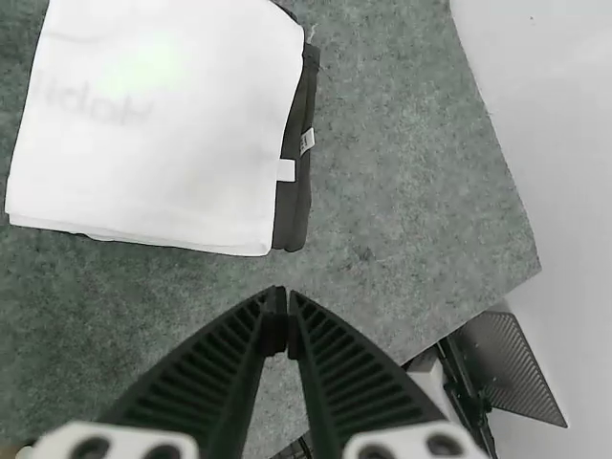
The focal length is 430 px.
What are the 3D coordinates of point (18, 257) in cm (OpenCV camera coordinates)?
(-18.4, 1.7, 26.8)

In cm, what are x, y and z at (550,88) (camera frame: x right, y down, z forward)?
(21.1, -12.7, 38.9)

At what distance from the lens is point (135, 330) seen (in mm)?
291

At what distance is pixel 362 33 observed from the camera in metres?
0.388

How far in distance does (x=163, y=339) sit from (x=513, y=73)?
0.385 meters

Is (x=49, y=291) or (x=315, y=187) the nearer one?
(x=49, y=291)

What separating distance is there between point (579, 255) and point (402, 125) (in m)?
0.267

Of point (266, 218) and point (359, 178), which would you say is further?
point (359, 178)

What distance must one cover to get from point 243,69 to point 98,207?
0.118 meters

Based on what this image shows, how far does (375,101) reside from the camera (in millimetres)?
388

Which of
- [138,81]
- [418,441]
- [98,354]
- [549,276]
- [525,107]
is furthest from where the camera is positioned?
[549,276]

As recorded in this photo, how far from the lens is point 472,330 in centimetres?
89.8

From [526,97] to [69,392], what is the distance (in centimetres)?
44.4

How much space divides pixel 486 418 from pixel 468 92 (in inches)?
33.79

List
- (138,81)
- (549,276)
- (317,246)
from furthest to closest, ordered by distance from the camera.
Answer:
(549,276)
(317,246)
(138,81)

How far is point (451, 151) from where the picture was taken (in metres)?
0.421

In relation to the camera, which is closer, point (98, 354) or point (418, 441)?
point (418, 441)

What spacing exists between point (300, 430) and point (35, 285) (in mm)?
212

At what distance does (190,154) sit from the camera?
10.00 inches

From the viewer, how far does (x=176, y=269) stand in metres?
0.306

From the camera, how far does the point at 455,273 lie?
410mm

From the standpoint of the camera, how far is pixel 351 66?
38.1 centimetres

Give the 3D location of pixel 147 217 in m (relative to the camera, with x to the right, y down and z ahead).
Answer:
(-0.095, -0.007, 0.244)
